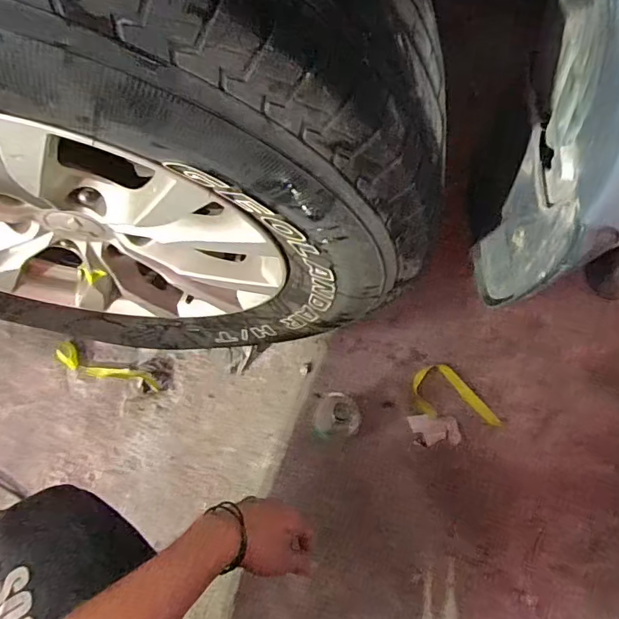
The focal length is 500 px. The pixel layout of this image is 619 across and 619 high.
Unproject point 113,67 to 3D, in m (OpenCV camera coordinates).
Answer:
(-0.097, -0.120, 0.247)

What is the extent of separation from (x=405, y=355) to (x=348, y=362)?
10.1 cm

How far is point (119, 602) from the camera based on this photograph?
431mm

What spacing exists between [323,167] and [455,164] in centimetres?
56.5

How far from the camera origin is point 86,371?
864 mm

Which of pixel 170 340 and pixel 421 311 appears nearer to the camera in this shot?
pixel 170 340

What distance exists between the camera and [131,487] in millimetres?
797

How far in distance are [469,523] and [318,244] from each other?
0.614 m

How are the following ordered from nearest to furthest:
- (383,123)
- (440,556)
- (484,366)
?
1. (383,123)
2. (440,556)
3. (484,366)

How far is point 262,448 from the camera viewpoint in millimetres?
827

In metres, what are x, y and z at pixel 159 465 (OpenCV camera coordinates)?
(-0.243, 0.254, 0.809)

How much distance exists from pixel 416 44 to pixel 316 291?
0.258 meters

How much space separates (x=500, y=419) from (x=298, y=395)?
351 mm

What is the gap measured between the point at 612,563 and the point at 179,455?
72.6 centimetres

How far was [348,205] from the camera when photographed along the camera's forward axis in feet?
1.182

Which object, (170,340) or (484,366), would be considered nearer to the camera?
(170,340)

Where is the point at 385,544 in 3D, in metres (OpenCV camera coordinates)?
(0.119, 0.368, 0.783)

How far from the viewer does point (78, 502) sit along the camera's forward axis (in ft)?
1.733

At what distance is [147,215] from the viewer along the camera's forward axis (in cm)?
43.7

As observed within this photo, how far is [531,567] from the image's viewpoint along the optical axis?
79.9 centimetres

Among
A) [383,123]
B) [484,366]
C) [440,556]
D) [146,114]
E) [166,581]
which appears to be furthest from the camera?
[484,366]

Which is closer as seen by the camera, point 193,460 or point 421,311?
point 193,460

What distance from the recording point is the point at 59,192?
45.8 centimetres
